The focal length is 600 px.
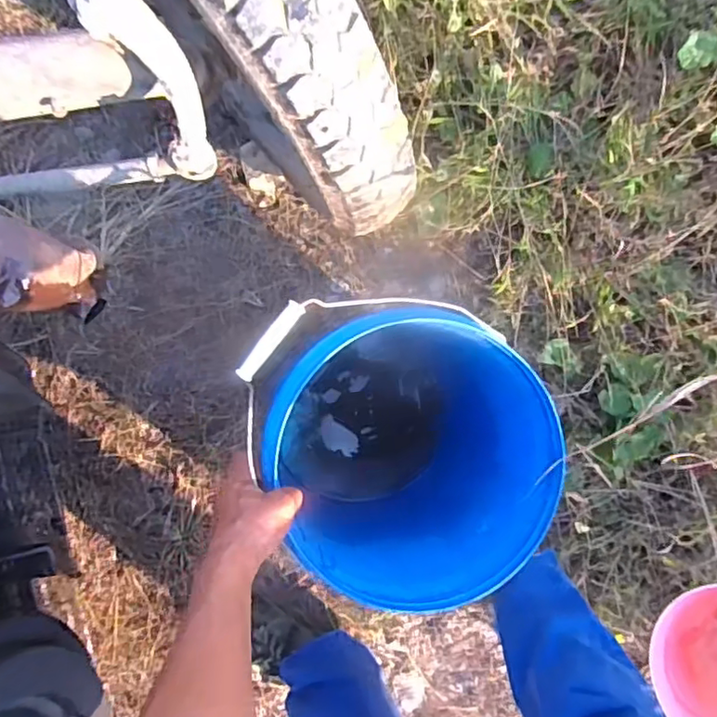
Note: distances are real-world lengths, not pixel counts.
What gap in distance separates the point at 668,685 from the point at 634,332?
0.509 m

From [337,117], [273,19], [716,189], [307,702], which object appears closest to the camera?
[273,19]

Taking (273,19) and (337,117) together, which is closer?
(273,19)

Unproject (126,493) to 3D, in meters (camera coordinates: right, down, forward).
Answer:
(-0.378, 0.221, 0.996)

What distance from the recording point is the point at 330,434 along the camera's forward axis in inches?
35.99

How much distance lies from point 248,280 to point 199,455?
0.939 ft

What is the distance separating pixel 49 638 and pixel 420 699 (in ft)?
2.070

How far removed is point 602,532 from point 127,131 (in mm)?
986

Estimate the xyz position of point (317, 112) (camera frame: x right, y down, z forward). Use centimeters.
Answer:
(-3.5, -21.2, 52.5)

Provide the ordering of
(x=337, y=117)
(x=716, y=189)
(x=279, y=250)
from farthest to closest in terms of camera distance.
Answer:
1. (x=279, y=250)
2. (x=716, y=189)
3. (x=337, y=117)

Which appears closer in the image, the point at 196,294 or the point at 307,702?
the point at 307,702

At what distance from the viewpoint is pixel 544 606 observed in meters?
0.834

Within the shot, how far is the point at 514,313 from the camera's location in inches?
35.73

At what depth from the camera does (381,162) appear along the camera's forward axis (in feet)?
1.922

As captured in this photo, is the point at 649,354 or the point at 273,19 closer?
the point at 273,19

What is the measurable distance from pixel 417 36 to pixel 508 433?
53.9 cm

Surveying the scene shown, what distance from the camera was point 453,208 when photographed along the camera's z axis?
881 mm

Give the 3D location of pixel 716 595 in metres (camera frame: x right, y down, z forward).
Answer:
(0.353, 0.234, 0.575)

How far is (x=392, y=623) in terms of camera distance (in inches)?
39.70

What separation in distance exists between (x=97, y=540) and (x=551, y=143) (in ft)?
3.088

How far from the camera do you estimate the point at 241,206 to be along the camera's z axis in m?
0.955

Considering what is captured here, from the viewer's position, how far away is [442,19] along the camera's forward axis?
0.777m

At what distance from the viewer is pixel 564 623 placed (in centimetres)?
81.2
